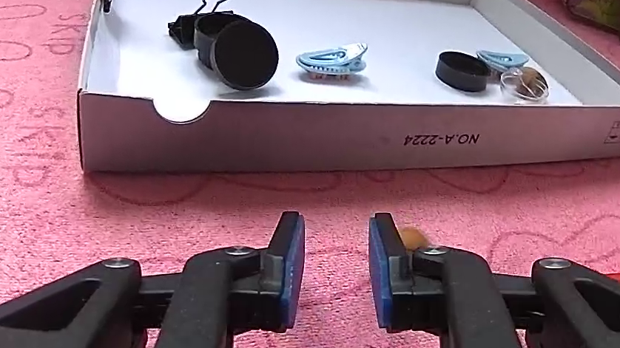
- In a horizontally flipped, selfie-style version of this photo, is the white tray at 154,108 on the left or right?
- right
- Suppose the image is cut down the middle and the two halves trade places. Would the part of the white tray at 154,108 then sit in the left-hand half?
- no
